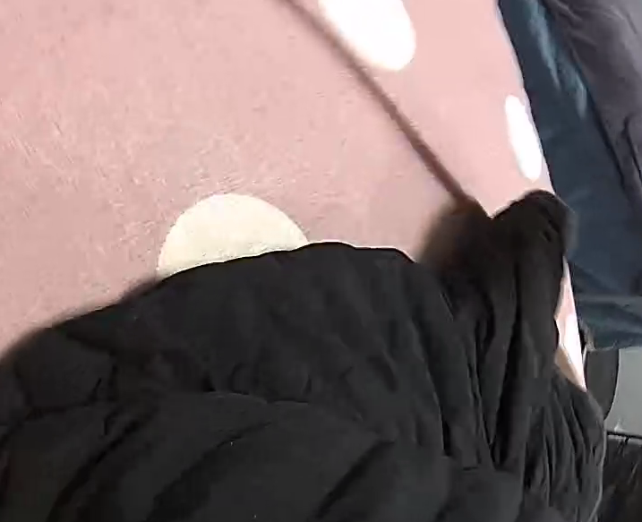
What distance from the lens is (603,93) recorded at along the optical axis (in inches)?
30.50

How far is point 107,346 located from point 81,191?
0.159 ft

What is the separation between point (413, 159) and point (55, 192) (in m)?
0.176

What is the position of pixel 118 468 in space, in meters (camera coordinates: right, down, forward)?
(-0.043, 0.044, 0.105)

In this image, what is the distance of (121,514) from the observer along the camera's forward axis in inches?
3.88

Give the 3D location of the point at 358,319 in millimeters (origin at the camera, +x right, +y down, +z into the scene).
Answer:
(13, 19, 183)

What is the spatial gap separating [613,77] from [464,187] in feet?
2.182

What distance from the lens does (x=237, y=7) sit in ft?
0.646

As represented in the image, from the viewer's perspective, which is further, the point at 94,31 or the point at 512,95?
the point at 512,95

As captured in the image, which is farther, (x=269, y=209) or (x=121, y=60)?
(x=269, y=209)

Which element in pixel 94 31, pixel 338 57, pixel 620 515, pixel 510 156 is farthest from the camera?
pixel 620 515

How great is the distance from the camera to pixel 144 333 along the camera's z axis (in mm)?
135

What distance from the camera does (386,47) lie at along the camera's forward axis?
26.3 cm

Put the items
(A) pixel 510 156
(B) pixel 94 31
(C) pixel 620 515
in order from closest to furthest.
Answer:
(B) pixel 94 31 → (A) pixel 510 156 → (C) pixel 620 515

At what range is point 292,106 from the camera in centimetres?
21.0

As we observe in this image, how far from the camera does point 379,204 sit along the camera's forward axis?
0.792ft

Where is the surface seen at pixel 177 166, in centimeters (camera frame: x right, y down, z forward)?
(-4.5, -3.2, 17.2)

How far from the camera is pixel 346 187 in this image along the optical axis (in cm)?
22.8

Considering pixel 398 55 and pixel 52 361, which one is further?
pixel 398 55

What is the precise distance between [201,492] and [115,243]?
8.2cm

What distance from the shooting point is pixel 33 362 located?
12.2cm

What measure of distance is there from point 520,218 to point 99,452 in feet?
0.755

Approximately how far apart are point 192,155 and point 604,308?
0.942 metres
